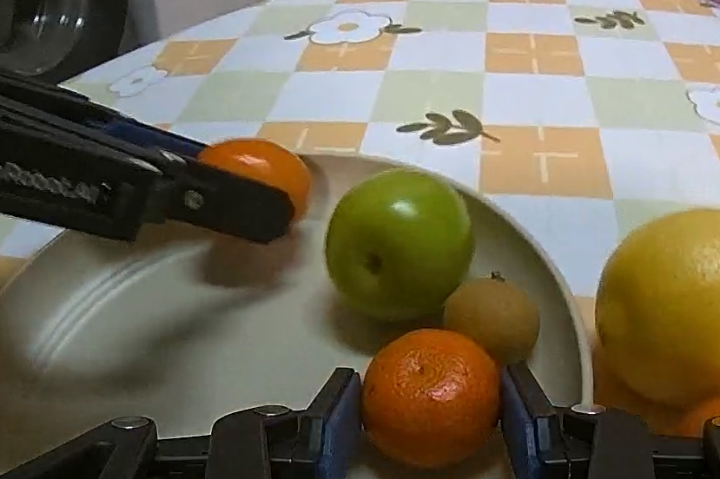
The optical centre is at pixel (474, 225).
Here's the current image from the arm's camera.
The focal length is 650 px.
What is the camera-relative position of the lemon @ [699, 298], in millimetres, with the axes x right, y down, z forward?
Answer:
67, 17, 152
